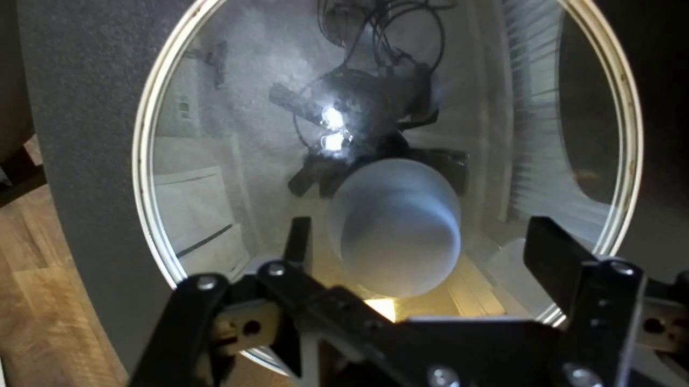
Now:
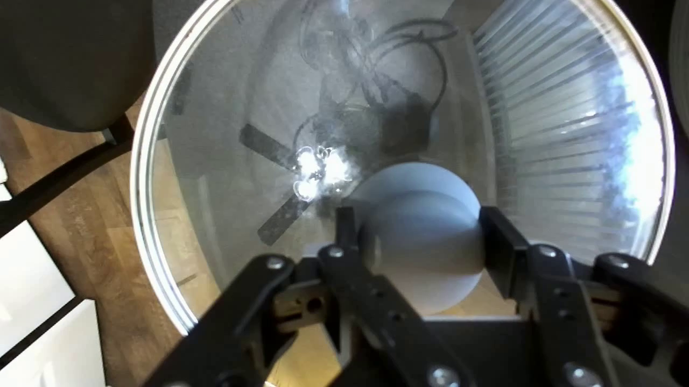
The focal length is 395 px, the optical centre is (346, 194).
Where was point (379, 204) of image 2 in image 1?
moved
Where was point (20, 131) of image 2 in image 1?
out of view
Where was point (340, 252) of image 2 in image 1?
on the gripper
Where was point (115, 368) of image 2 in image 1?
out of view
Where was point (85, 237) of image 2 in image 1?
out of view
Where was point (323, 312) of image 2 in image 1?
on the gripper
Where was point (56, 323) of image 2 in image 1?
out of view
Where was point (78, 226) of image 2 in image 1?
out of view
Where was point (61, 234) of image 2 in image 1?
out of view
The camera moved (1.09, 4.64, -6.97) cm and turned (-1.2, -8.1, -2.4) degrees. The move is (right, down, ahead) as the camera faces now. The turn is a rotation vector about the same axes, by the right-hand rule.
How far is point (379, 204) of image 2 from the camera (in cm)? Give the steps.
Match in image 1: it moved, so can't triangulate
Depth ≈ 16.3 cm
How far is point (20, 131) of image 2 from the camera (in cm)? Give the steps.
Match in image 1: out of view, so can't triangulate
Depth ≈ 126.2 cm
